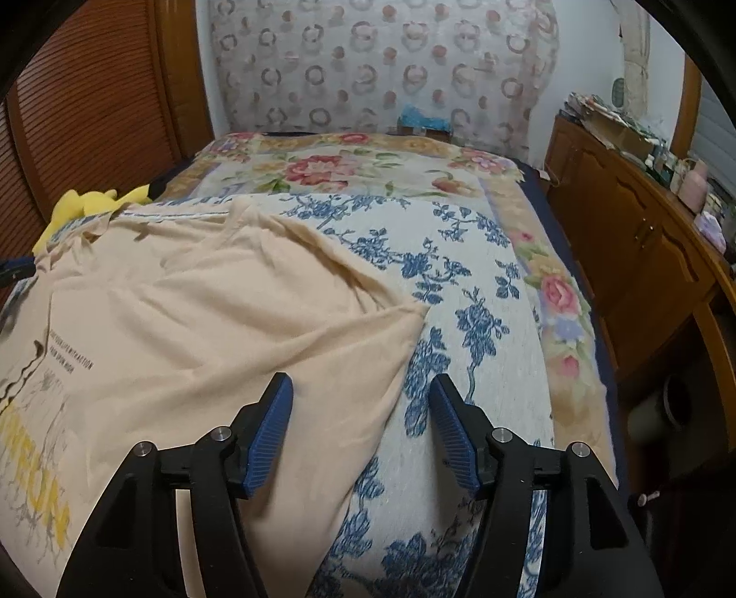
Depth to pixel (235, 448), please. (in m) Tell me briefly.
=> Maybe 0.069 meters.
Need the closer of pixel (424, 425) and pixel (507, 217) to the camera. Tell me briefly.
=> That's pixel (424, 425).
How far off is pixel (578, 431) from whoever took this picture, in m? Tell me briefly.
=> I'd estimate 0.332 meters.
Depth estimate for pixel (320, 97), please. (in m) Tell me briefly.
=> Maybe 1.521 meters.
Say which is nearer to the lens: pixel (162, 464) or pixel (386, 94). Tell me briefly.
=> Should be pixel (162, 464).
